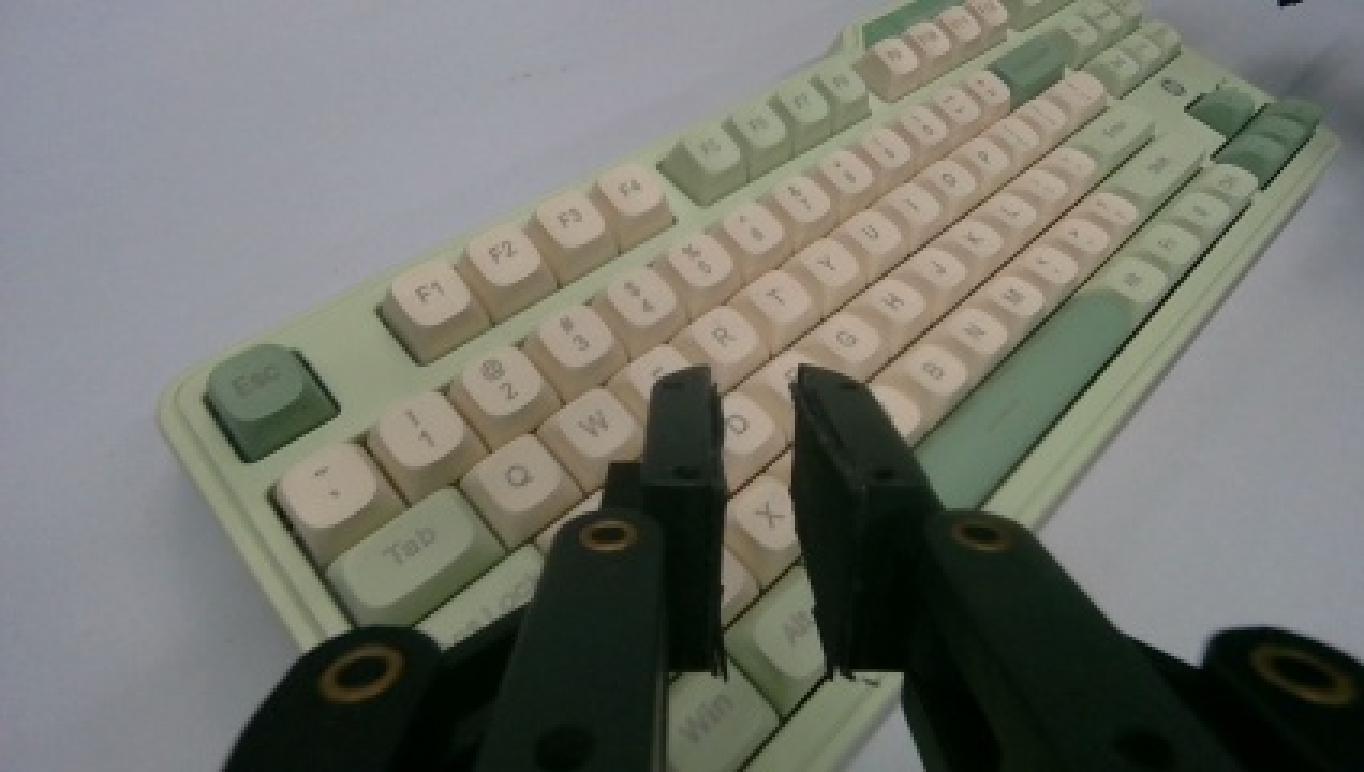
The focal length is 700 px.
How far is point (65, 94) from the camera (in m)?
0.224
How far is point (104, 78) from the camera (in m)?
0.231
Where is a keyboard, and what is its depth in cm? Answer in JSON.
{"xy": [969, 220], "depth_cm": 19.4}
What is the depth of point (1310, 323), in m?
0.224
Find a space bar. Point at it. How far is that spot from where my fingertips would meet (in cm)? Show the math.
Where the fingertips would meet: at (745, 426), depth ≈ 11.2 cm
Space bar: at (1002, 419), depth ≈ 15.5 cm
Forward = object depth − fingertip depth = 15.5 − 11.2 = 4.3 cm
Right of the fingertips ≈ 6.2 cm
Down from the fingertips ≈ 0.1 cm
Straight-line distance = √(forward² + right² + down²) = √(4.3² + 6.2² + 0.1²) = 7.5 cm
